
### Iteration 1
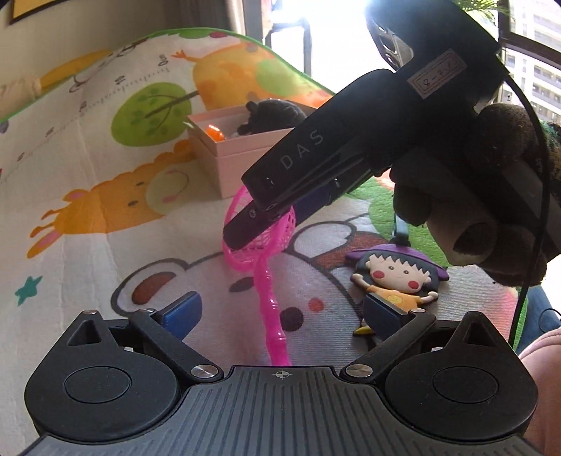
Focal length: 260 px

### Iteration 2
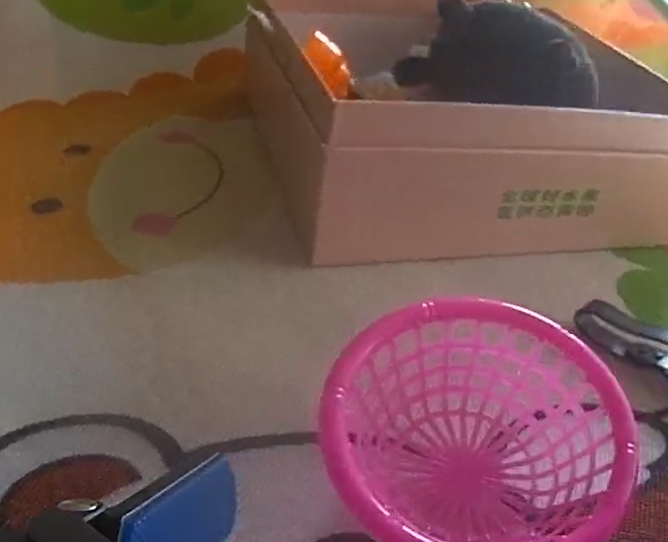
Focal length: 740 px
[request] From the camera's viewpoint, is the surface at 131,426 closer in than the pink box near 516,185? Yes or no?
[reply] Yes
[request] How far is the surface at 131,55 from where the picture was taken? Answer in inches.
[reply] 17.5
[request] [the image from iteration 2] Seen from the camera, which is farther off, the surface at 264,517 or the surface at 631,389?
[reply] surface at 631,389
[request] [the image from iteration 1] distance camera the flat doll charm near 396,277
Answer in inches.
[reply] 7.3
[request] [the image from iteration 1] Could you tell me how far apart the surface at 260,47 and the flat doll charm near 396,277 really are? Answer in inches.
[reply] 23.2
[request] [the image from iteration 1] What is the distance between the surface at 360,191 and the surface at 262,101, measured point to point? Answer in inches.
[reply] 7.2
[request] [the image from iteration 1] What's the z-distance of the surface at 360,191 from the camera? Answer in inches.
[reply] 12.3
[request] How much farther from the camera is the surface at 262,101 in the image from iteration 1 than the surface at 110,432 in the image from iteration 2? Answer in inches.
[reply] 5.0
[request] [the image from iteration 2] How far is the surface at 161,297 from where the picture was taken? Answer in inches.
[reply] 10.5
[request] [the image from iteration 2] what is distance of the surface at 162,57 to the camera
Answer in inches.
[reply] 17.7
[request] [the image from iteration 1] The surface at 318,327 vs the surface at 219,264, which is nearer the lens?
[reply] surface at 318,327
